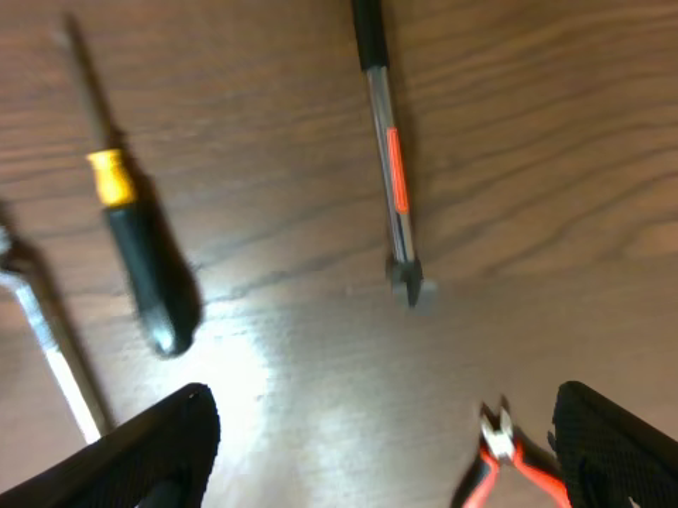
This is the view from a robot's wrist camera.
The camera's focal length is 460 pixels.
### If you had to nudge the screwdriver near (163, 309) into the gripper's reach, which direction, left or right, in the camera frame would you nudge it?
right

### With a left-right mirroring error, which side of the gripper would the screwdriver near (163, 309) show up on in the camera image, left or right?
right

